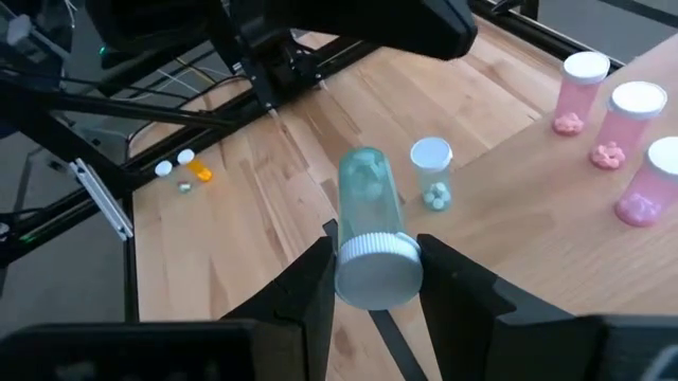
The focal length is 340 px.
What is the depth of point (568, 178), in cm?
25.3
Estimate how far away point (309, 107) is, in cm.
62.2
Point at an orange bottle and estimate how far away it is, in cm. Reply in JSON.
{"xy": [186, 159], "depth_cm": 55.3}
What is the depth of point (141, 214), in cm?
60.1
